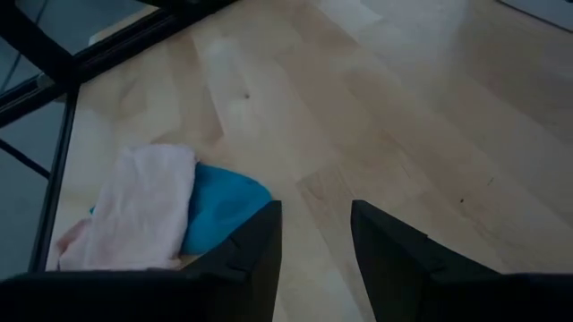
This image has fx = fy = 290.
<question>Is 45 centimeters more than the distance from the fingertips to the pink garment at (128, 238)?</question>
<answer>Yes.</answer>
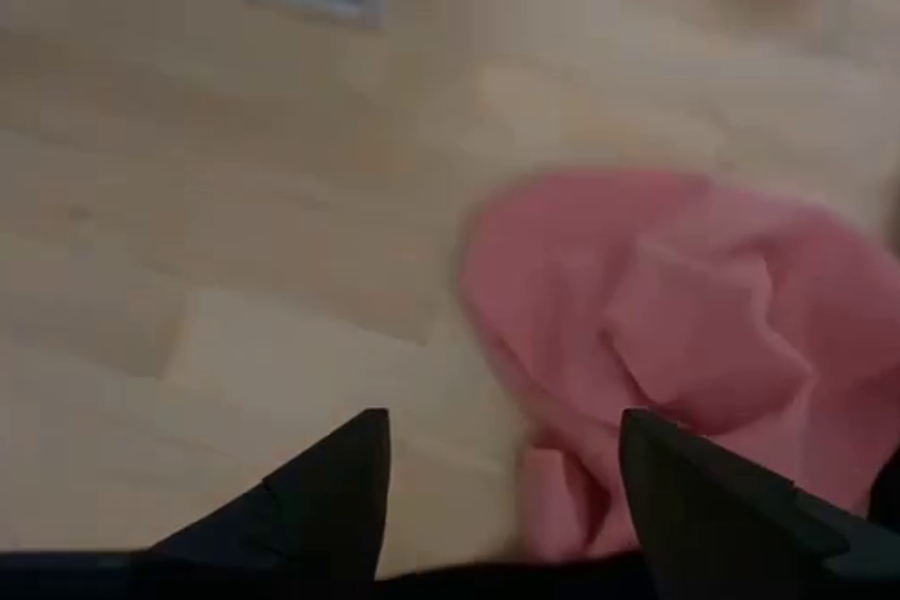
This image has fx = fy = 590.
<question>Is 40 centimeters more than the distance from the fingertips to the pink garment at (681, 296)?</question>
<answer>Yes.</answer>
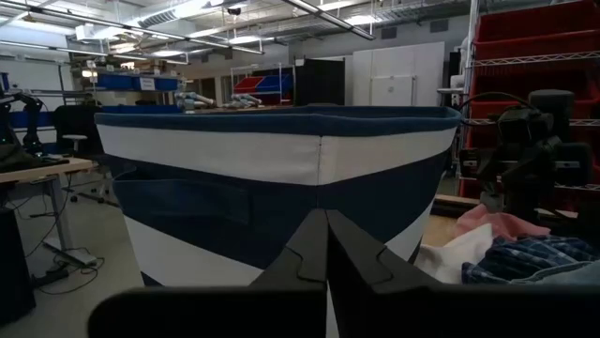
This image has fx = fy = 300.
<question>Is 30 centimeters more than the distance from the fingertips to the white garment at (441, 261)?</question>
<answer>No.</answer>
